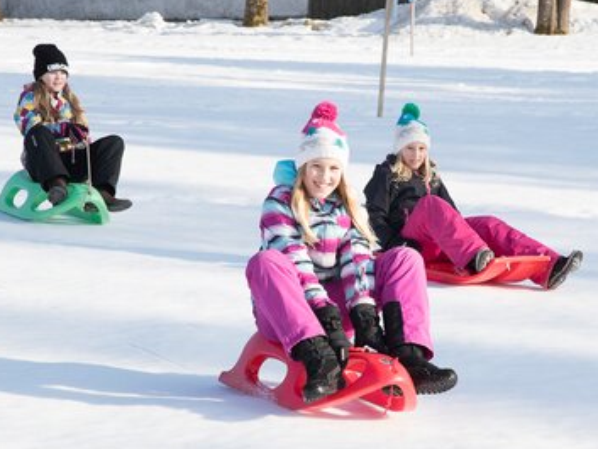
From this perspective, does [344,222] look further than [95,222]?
No

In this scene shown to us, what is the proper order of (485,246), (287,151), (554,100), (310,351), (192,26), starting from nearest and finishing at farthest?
(310,351), (485,246), (287,151), (554,100), (192,26)

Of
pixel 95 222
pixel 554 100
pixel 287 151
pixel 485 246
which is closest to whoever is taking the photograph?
pixel 485 246

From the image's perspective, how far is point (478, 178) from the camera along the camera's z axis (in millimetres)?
10255

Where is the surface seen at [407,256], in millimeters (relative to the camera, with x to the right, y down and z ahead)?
(322, 96, 4806)

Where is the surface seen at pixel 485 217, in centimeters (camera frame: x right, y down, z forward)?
(81, -3, 700)

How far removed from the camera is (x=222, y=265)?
705 cm

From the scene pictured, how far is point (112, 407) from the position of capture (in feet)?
14.7

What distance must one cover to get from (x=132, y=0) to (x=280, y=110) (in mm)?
26308

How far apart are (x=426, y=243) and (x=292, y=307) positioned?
242cm

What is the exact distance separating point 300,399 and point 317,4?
3166cm

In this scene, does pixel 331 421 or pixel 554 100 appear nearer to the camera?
pixel 331 421

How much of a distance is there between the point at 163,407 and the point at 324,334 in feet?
1.63

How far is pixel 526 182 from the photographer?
10194 mm

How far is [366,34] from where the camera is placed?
97.0 feet

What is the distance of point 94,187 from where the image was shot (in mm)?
8414

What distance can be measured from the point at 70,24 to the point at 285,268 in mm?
30959

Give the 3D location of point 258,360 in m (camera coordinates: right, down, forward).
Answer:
(-0.12, 0.39, 4.65)

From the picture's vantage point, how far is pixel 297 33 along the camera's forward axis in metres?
29.6

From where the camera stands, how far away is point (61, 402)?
4.51 meters

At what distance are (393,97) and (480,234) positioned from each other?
9046 millimetres

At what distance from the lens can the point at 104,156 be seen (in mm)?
8432
